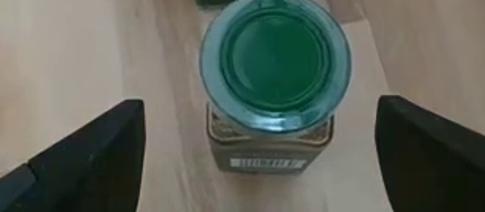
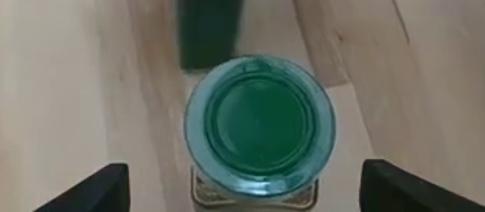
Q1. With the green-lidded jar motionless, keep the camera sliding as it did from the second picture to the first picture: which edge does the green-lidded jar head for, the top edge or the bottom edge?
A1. the top edge

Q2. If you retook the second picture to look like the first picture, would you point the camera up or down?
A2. down

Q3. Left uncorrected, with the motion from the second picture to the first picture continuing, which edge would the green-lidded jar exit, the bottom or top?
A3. top

